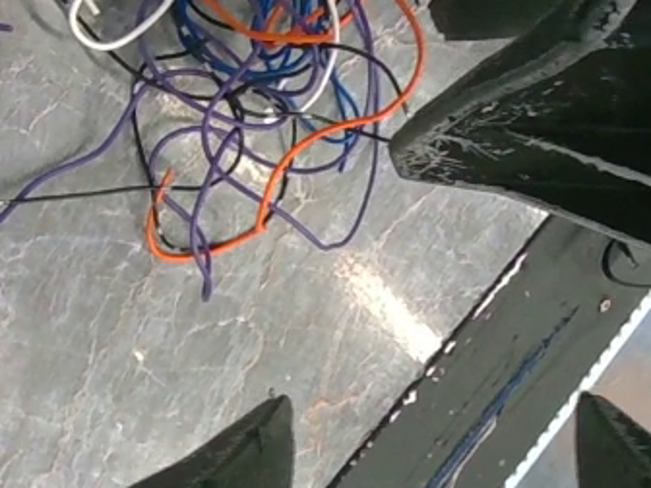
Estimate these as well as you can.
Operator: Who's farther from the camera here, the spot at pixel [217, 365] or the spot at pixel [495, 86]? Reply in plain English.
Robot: The more distant is the spot at pixel [217, 365].
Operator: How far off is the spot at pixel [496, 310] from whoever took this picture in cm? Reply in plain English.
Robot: I'd estimate 38.4 centimeters.
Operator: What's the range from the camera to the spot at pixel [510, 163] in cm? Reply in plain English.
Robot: The depth is 18.0 centimeters.
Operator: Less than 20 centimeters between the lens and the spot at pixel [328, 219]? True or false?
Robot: false
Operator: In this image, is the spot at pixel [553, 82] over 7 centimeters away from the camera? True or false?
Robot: true
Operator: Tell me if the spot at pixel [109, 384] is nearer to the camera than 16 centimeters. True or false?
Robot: false
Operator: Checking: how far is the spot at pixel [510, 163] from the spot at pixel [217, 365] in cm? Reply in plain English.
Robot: Roughly 16.5 centimeters in a straight line.
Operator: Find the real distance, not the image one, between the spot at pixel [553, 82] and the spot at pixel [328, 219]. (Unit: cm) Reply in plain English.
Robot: 16.6 centimeters or so.
